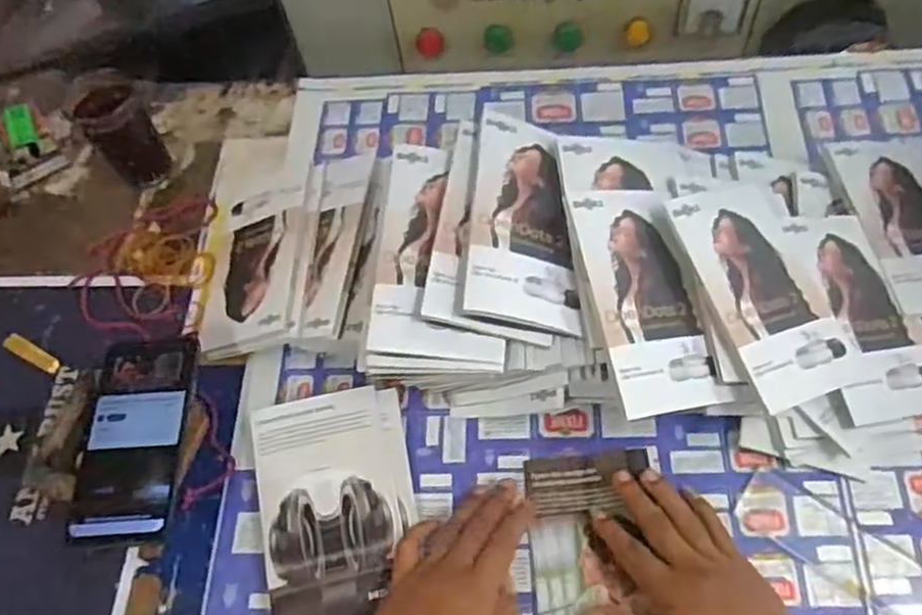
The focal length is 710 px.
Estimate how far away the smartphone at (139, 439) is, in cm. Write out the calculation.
Opposite edges: (149, 340), (114, 541)
True size across the view ≈ 15.5 cm
Apparent size = √((149 - 114)² + (541 - 340)²) = 204 px
Distance from the camera = focal length · true size / apparent size = 710 · 15.5 / 204 = 53.9 cm
